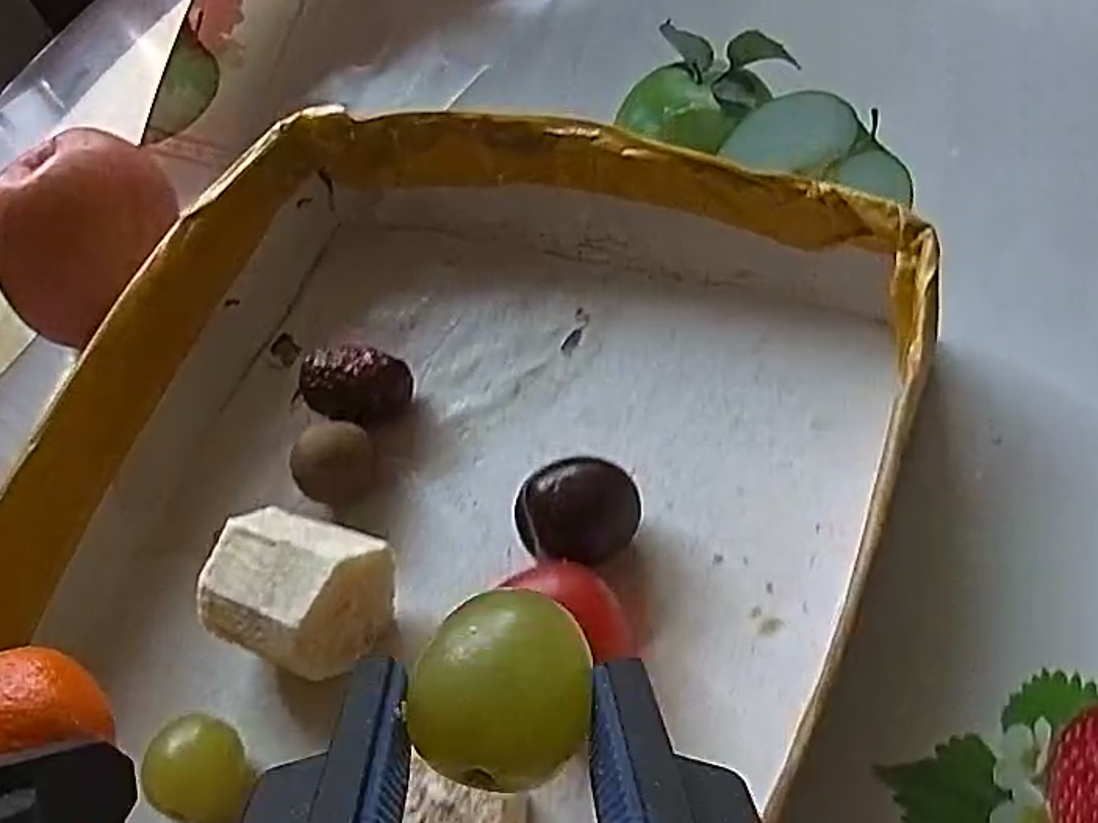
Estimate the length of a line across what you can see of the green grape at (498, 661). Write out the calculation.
Actual size: about 2.6 cm
Edge pixels: (495, 789), (500, 590)
Size in pixels = sqrt((500 - 495)^2 + (789 - 590)^2) = 199 px
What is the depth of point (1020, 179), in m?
0.219
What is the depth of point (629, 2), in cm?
28.6
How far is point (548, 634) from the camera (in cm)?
11.8
